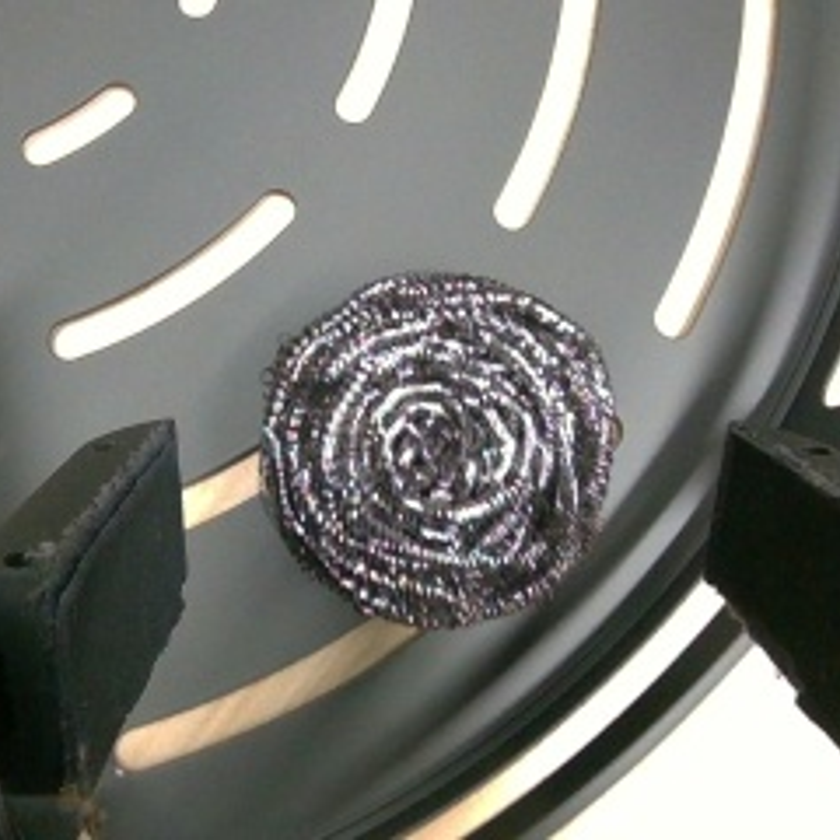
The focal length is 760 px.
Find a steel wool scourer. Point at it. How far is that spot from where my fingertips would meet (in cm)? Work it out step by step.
Where the fingertips would meet: pixel (446, 470), depth ≈ 11.4 cm
Steel wool scourer: pixel (439, 449), depth ≈ 11.3 cm
Forward = object depth - fingertip depth = 11.3 - 11.4 = -0.1 cm
Right of the fingertips ≈ -0.1 cm
Down from the fingertips ≈ -0.3 cm
Straight-line distance = sqrt(forward^2 + right^2 + down^2) = sqrt((-0.1)^2 + (-0.1)^2 + (-0.3)^2) = 0.3 cm
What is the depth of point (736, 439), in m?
0.093
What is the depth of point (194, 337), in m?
0.155
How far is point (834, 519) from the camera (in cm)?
7.7
